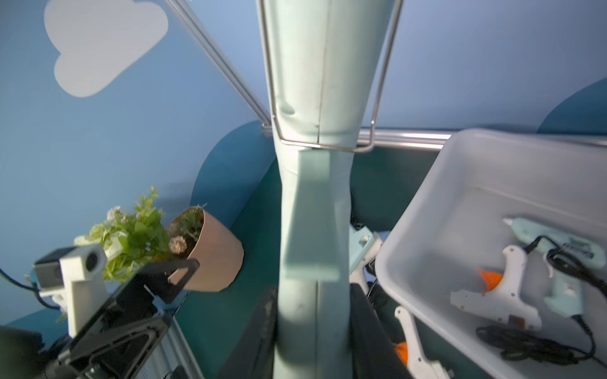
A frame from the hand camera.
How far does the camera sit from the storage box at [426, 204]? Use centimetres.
Around 37.1 centimetres.
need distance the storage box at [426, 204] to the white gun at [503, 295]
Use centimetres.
Around 16.3 centimetres.
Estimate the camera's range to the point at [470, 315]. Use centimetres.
Around 34.6 centimetres.
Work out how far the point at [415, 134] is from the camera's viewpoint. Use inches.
Around 20.1 inches.
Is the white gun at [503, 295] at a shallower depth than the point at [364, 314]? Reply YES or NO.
NO.
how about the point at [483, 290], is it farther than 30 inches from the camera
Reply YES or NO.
NO.
